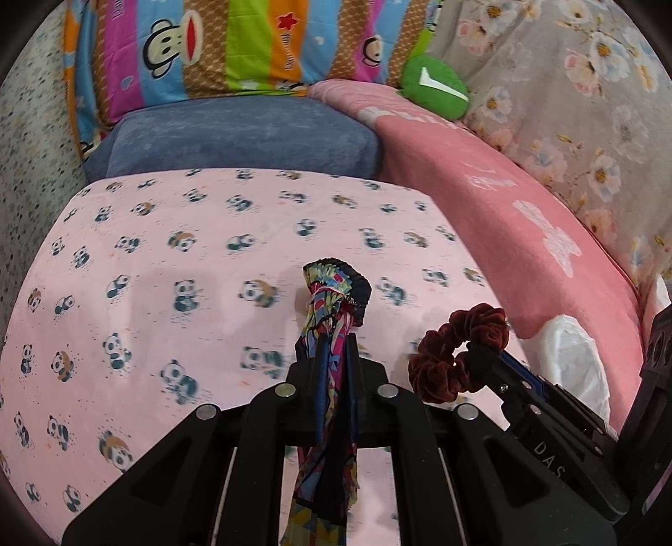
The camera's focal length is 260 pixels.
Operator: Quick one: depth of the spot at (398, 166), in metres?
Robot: 0.65 m.
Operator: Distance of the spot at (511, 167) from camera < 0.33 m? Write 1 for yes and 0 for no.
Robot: 0
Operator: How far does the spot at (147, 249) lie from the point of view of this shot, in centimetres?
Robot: 24 cm.
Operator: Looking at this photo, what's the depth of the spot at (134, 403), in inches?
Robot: 5 in.
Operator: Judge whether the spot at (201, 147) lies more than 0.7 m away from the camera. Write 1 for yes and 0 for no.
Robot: 0
